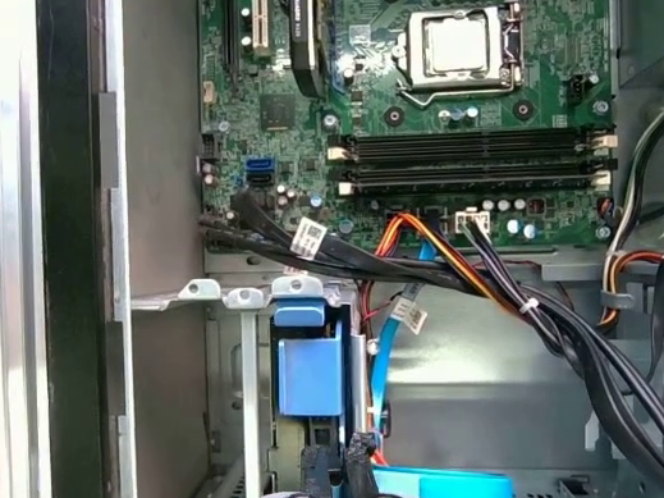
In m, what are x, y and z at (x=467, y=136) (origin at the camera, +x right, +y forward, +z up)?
(0.078, 0.300, 0.065)

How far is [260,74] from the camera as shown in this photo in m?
0.316

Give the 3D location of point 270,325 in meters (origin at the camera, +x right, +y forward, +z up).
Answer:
(-0.022, 0.177, -0.027)

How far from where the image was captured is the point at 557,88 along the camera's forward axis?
30.6 cm

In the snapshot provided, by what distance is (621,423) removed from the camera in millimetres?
202

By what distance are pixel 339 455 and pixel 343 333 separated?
0.042 meters

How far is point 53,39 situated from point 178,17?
5.46 inches

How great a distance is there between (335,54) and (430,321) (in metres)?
0.176

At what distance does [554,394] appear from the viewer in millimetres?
319

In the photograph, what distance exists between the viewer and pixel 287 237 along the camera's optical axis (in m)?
0.247

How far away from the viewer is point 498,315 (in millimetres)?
322

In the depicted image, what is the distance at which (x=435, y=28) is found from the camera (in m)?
0.307

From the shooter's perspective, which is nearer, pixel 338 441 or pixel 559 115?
pixel 338 441

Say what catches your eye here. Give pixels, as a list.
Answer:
- blue cable (447,484)

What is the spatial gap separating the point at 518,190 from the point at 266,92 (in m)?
0.162

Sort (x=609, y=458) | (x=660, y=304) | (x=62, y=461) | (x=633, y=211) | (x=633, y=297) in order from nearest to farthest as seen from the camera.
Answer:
1. (x=62, y=461)
2. (x=660, y=304)
3. (x=633, y=297)
4. (x=633, y=211)
5. (x=609, y=458)

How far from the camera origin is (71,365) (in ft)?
0.517

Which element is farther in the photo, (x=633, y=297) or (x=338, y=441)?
(x=633, y=297)
